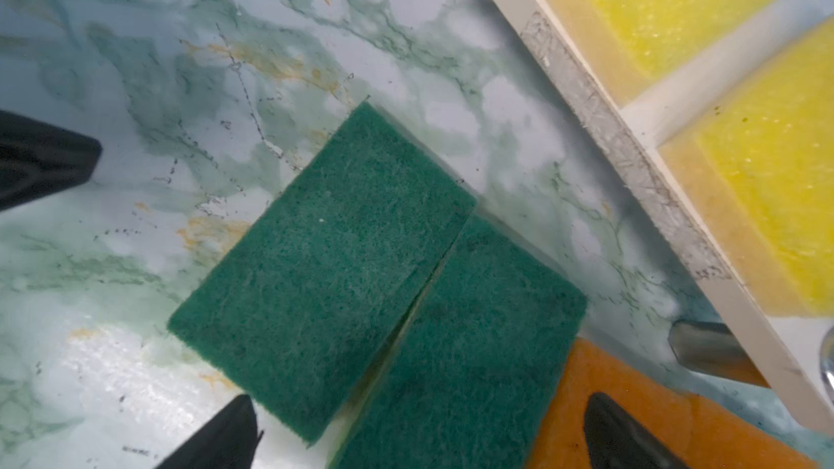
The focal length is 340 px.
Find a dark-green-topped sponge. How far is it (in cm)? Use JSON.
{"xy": [293, 313], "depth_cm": 13.4}
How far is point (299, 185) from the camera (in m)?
0.144
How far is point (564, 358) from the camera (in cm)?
15.1
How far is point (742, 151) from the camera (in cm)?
10.9
